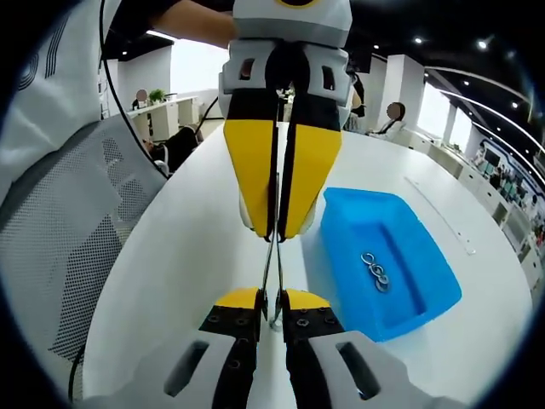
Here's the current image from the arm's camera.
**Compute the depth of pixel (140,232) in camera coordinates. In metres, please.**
0.185 metres.

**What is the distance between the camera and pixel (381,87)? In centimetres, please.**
309.3 centimetres.

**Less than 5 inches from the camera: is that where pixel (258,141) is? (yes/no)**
Yes.

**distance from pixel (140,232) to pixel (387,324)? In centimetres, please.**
30.1 centimetres.

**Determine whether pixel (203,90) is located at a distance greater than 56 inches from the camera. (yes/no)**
Yes.

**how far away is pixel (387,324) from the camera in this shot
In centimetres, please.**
12.0 centimetres.

